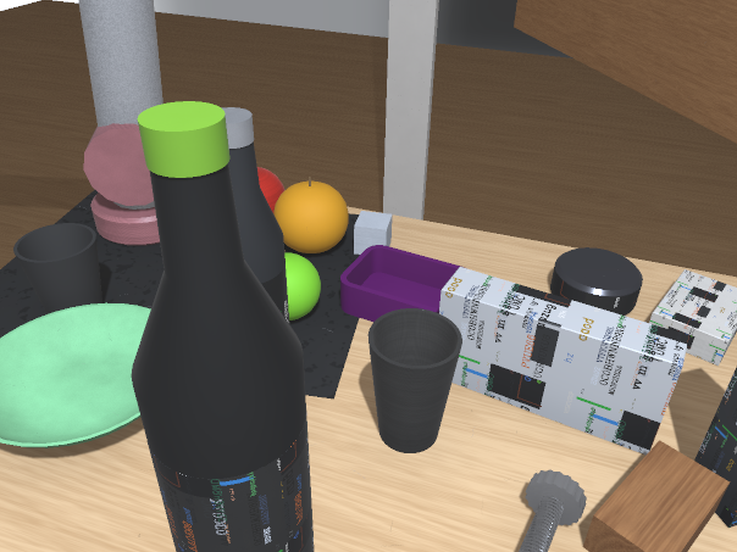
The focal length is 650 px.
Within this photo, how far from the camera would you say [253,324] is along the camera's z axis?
267 mm

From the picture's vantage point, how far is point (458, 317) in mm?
511

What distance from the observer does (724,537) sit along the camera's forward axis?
430 millimetres

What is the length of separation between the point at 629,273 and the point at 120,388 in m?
0.480

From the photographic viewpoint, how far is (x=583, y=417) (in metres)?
0.498

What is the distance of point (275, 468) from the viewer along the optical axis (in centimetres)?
29.6

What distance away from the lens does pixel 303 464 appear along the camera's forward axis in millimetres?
321

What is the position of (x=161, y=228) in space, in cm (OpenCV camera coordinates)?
(-7.8, -1.8, 24.5)

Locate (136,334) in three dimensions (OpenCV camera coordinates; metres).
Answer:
(-0.205, 0.052, 0.575)

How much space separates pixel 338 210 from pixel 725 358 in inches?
15.66

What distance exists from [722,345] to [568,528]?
0.242 meters

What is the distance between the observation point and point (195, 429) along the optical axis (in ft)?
0.876

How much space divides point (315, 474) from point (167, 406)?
0.228 m

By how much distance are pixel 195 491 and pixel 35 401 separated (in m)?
0.298

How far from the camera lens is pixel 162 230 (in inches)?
9.65

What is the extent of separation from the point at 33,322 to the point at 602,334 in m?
0.466

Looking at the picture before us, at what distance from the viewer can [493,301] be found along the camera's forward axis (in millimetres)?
492

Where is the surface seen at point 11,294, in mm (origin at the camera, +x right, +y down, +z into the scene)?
(-353, 18, 646)
